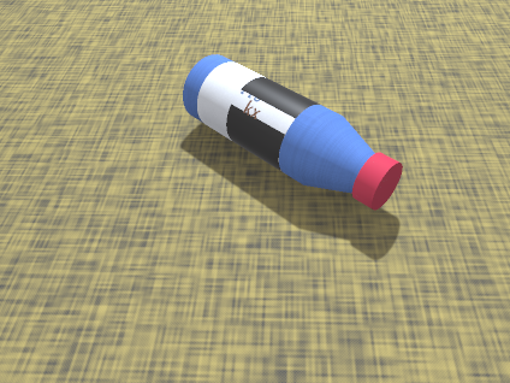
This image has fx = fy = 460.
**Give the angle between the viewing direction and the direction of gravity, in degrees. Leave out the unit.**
44

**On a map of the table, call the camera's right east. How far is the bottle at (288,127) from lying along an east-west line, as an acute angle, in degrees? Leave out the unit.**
44

